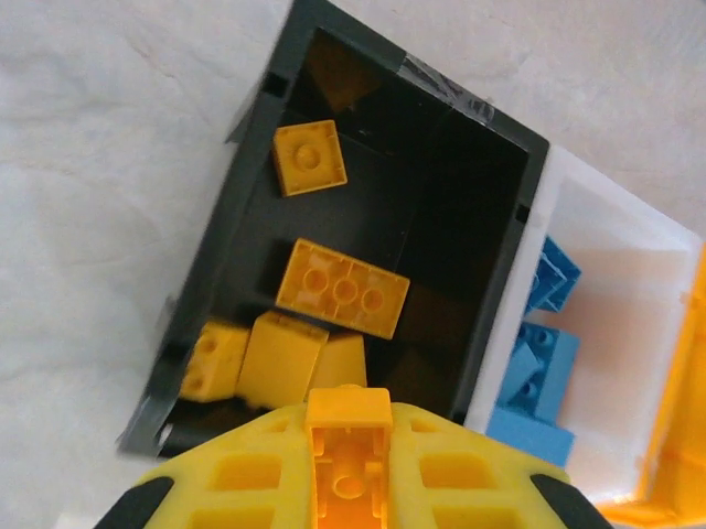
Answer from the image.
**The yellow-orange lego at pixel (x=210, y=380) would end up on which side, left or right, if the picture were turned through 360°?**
left

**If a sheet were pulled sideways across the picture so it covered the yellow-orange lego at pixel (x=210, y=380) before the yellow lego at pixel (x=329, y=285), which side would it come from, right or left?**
left

